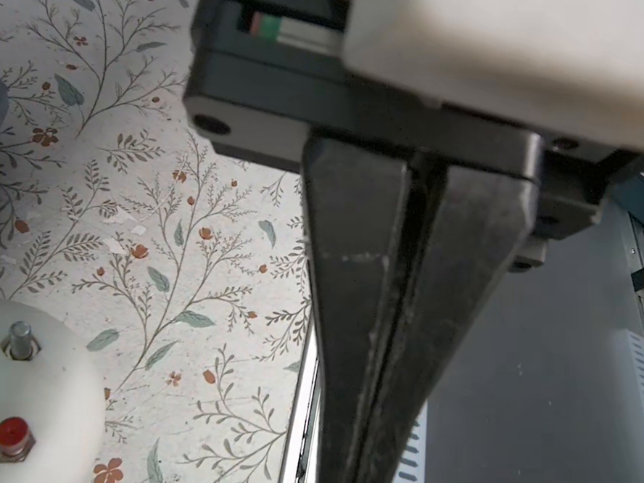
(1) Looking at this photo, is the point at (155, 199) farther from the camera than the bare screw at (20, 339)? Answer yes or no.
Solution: Yes
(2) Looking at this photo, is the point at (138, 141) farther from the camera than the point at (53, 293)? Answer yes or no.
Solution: Yes
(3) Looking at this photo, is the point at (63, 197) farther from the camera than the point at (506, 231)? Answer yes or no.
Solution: Yes
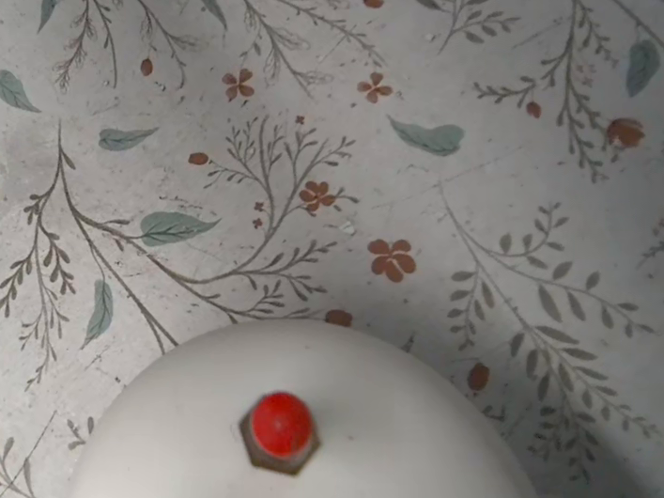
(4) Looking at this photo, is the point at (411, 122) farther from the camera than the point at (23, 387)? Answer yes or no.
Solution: Yes
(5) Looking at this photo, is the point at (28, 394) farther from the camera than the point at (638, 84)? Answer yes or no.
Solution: No
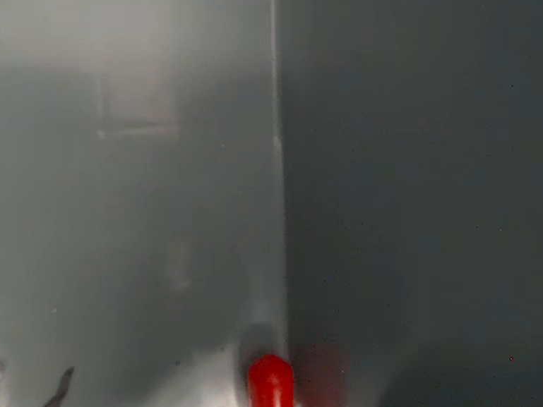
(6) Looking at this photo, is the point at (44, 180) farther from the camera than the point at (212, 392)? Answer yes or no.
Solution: No
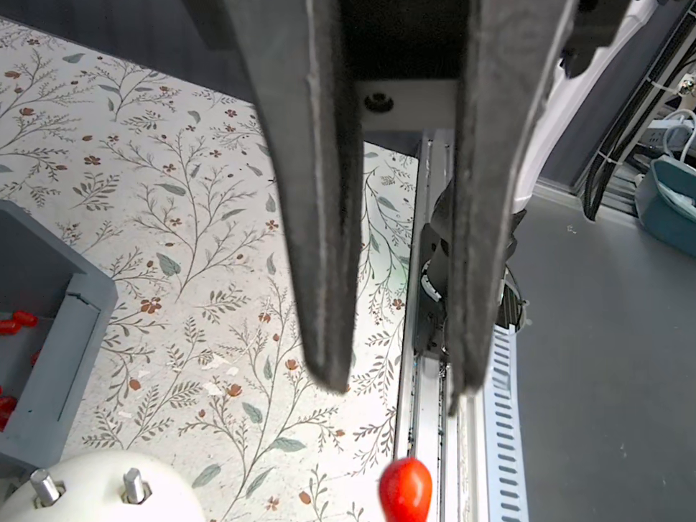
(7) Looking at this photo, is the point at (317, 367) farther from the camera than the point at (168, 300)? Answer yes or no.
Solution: No
